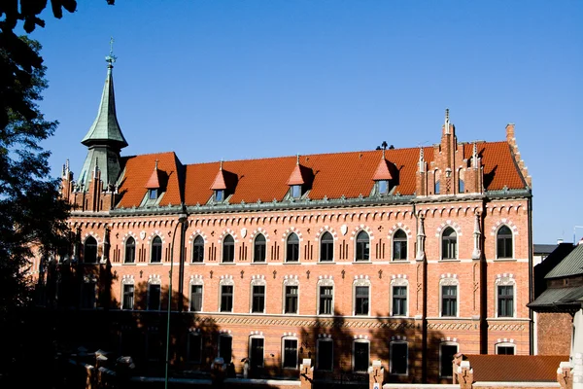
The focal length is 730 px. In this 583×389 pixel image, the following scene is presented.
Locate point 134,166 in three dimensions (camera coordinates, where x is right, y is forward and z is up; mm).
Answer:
(-11530, 53469, 2035)

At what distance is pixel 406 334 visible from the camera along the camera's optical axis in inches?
1623

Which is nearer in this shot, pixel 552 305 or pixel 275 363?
pixel 552 305

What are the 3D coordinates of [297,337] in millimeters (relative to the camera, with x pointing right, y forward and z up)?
(384, 44250, -8715)

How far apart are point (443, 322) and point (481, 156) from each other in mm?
10158

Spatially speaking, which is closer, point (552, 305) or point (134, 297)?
point (552, 305)

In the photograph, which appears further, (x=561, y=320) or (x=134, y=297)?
(x=134, y=297)

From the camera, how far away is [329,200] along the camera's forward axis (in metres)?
44.5

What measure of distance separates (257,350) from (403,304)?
9.78 metres

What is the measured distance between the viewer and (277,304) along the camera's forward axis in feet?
148

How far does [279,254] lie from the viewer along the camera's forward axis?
149ft

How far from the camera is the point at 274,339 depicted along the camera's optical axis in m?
44.8

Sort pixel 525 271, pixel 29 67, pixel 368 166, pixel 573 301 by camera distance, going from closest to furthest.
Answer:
pixel 29 67
pixel 573 301
pixel 525 271
pixel 368 166

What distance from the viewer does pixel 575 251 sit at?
128ft

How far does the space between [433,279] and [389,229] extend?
3911 mm

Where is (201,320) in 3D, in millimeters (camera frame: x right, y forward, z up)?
(-5816, 47094, -8143)

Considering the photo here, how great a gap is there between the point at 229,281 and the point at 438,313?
13757 millimetres

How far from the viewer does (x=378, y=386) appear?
33.2 metres

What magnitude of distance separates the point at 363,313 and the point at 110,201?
19.8 metres

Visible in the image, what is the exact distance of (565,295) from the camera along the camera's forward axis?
36.4 metres

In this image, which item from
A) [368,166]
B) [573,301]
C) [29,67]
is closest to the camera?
[29,67]

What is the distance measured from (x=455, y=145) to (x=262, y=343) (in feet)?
55.2

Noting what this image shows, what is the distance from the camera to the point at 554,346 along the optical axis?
120 feet
